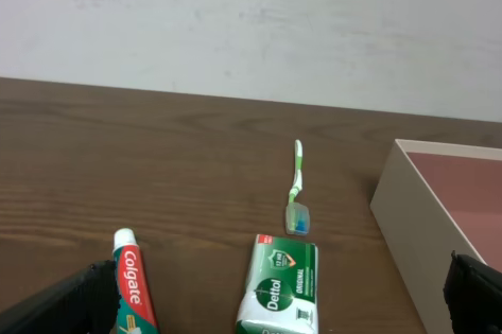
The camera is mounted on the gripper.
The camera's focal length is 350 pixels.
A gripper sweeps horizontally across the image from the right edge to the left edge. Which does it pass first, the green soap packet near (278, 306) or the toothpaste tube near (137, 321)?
the green soap packet
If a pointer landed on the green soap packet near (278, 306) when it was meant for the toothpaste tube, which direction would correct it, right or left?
left
